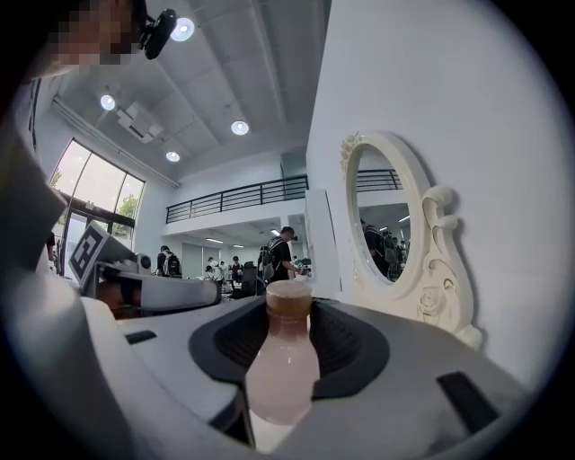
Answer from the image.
Of the two, pixel 232,119 and pixel 243,162, which is closest to the camera?
[1] pixel 243,162
[2] pixel 232,119
2

Of the two, pixel 357,232 and pixel 242,128, which is closest to the camera?
[1] pixel 242,128
[2] pixel 357,232
2

Of the two, pixel 291,154 and pixel 286,210, which is closest to the camera?
[1] pixel 286,210
[2] pixel 291,154
1

What's the depth to pixel 222,148?
[1] 10.05 m
[2] 21.83 m
[3] 4.63 m
3

How distant is pixel 242,128 from pixel 243,162?
[1] 1.41 m
[2] 2.30 m
1

distance pixel 232,119 and pixel 286,210
[1] 1.76 m
[2] 3.73 m
2

